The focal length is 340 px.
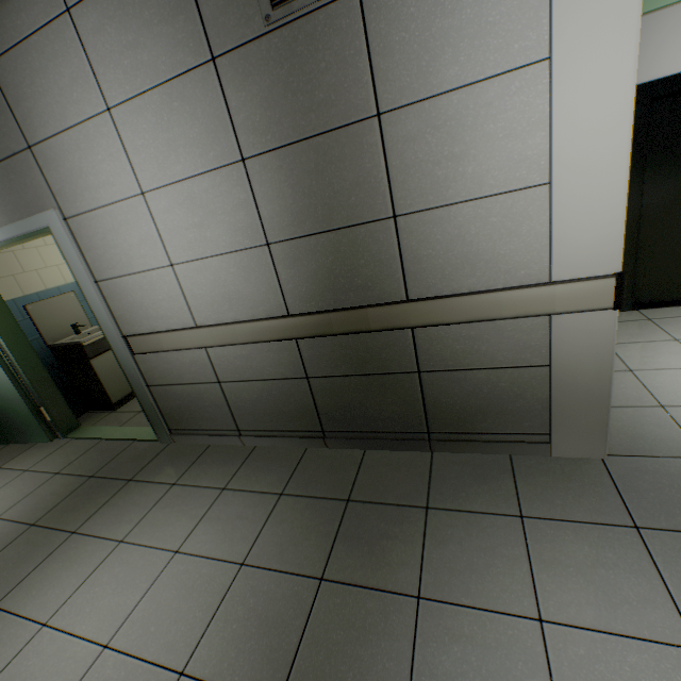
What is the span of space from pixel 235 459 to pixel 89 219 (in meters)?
2.15

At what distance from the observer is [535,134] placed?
1540mm

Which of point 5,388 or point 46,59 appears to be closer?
point 46,59

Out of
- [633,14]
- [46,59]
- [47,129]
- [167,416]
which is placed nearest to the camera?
[633,14]

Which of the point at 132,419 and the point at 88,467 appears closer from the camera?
the point at 88,467

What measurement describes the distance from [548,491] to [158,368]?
9.92ft

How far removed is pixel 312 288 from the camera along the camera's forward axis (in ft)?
7.22

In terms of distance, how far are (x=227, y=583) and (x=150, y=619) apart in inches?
15.9

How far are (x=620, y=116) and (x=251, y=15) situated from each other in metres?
1.75

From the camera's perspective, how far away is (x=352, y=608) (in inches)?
63.7

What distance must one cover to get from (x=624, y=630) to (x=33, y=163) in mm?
4240

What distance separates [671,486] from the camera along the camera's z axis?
1.81 m

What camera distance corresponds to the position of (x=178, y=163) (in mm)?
2113

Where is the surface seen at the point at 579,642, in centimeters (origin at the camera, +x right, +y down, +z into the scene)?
(93, 117, 133)

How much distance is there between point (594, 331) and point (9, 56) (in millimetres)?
3865

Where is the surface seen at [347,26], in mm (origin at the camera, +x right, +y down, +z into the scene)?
(32, -1458, 1579)

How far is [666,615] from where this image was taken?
1339mm

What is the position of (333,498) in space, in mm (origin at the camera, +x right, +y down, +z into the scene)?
(-46, 1043, 2248)

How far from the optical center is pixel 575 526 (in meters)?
1.73

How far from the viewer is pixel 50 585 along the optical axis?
2119mm

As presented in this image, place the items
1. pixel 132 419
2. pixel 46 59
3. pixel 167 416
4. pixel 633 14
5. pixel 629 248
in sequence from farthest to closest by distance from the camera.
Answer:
1. pixel 132 419
2. pixel 629 248
3. pixel 167 416
4. pixel 46 59
5. pixel 633 14

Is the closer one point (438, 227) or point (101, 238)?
point (438, 227)

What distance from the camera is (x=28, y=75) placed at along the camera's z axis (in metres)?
2.17
